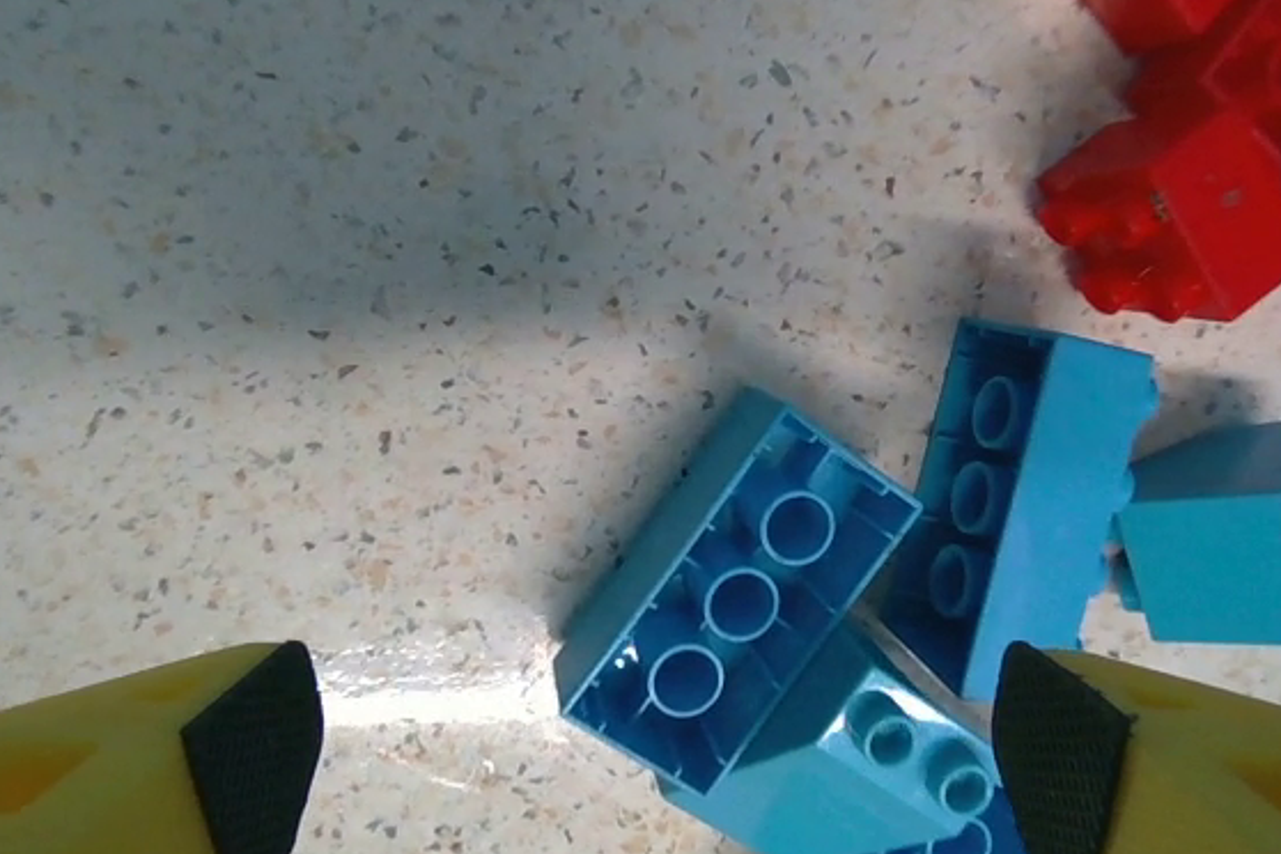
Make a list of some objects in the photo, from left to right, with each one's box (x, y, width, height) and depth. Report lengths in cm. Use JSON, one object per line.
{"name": "blue toy brick", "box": [553, 388, 368, 406], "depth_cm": 15.6}
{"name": "blue toy brick", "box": [882, 319, 277, 381], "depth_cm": 14.6}

